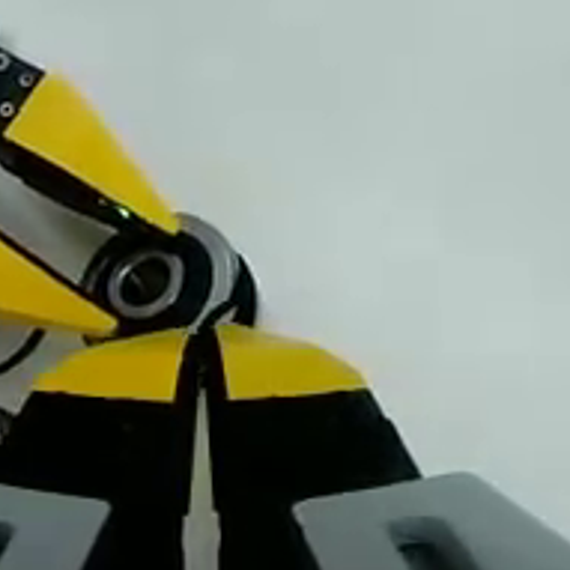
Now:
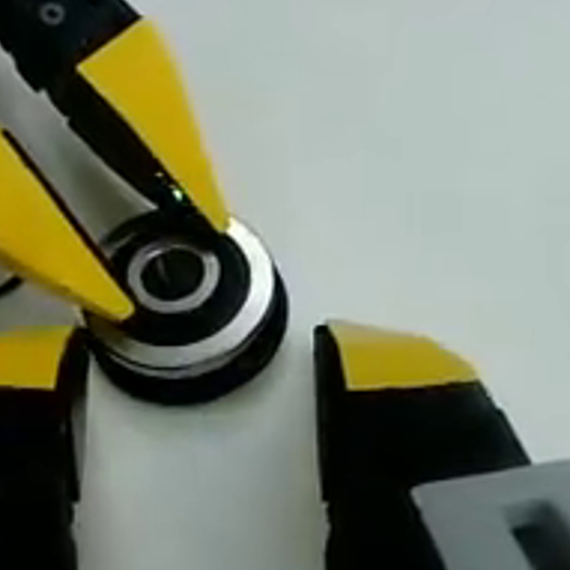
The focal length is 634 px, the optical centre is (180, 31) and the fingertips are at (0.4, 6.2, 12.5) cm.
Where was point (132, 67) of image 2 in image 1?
[50, 118]
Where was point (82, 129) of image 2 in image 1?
[36, 184]
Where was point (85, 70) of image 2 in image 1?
[12, 135]
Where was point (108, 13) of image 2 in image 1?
[18, 79]
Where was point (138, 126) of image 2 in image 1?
[72, 167]
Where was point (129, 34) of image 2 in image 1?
[39, 91]
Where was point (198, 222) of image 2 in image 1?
[152, 230]
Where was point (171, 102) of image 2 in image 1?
[94, 137]
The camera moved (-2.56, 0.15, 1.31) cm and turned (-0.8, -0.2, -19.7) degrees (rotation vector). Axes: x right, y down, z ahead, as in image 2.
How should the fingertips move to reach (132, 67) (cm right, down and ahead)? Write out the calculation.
Match in image 1: (50, 118)
Lens distortion: small
Corrected for the turn = (50, 118) rotated by (0.8, 0.2, 19.7) degrees = (32, 61)
Disparity in x = 32 - 132 = -100 px
Pixels from centre = 32 - 180 = -148 px
Depth = (focal length · move right - pixels from centre · move ahead) / disparity = (634 · (-2.56) - (-148) · 1.31) / (-100) = (-1623.04 - (-193.88)) / (-100) = -1429.16 / (-100) = 14.3 cm
Right of the camera = (x - centre x) · depth / focal length = (132 - 180) · 14.3 / 634 = -1.1 cm
Down from the camera = (y - centre y) · depth / focal length = (67 - 31) · 14.3 / 634 = 0.8 cm
From the fingertips = (right, down, depth) - fingertips = (-1.1, 0.8, 14.3) - (0.4, 6.2, 12.5) = (-1.5, -5.4, 1.8) cm
Is that point where the fingertips would close? no
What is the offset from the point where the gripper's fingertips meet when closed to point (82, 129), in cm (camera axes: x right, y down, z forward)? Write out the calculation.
Match in image 1: (36, 184)
Lens distortion: too large to triangulate
Depth by eye ≈ 14.3 cm
Right of the camera = (x - centre x) · depth / focal length = (82 - 180) · 14.3 / 634 = -2.2 cm
Down from the camera = (y - centre y) · depth / focal length = (129 - 31) · 14.3 / 634 = 2.2 cm
From the fingertips = (right, down, depth) - fingertips = (-2.2, 2.2, 14.3) - (0.4, 6.2, 12.5) = (-2.6, -4.0, 1.8) cm
Is that point where the fingertips would close? no
